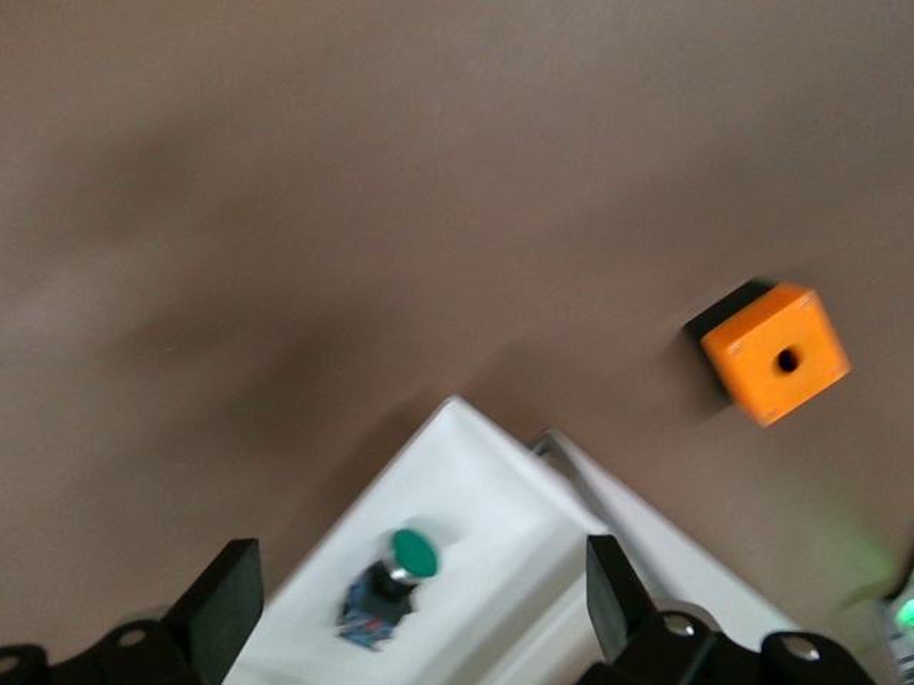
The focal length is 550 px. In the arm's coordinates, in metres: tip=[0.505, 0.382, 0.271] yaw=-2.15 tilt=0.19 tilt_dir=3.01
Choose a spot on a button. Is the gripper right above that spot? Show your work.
Button: at (393, 572)
Where the gripper would land: (413, 322)
Error right in the picture ≈ -0.018 m
Error up in the picture ≈ -0.140 m
Picture right, in the arm's axes = (cos(yaw), sin(yaw)) = (cos(-2.15), sin(-2.15)) = (-0.547, -0.837)
Picture up, in the arm's axes = (-sin(yaw), cos(yaw)) = (0.837, -0.547)
Move = error right × picture right + error up × picture up = -0.018 × (-0.547, -0.837) + (-0.140) × (0.837, -0.547) = (-0.107, 0.092) m
Goal = tip + move = (0.505, 0.382) + (-0.107, 0.092) = (0.398, 0.474) m
Length of the move = √((-0.107)² + 0.092²) = 0.141 m
Lined up (within 0.02 m)? 0.141 ≥ 0.02, so no
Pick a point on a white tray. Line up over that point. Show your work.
White tray: at (471, 500)
Where the gripper would land: (413, 322)
Error right in the picture ≈ 0.038 m
Error up in the picture ≈ -0.118 m
Picture right, in the arm's axes = (cos(yaw), sin(yaw)) = (cos(-2.15), sin(-2.15)) = (-0.547, -0.837)
Picture up, in the arm's axes = (-sin(yaw), cos(yaw)) = (0.837, -0.547)
Move = error right × picture right + error up × picture up = 0.038 × (-0.547, -0.837) + (-0.118) × (0.837, -0.547) = (-0.120, 0.033) m
Goal = tip + move = (0.505, 0.382) + (-0.120, 0.033) = (0.385, 0.415) m
Length of the move = √((-0.120)² + 0.033²) = 0.124 m
Already lined up (within 0.02 m)? 0.124 ≥ 0.02, so no
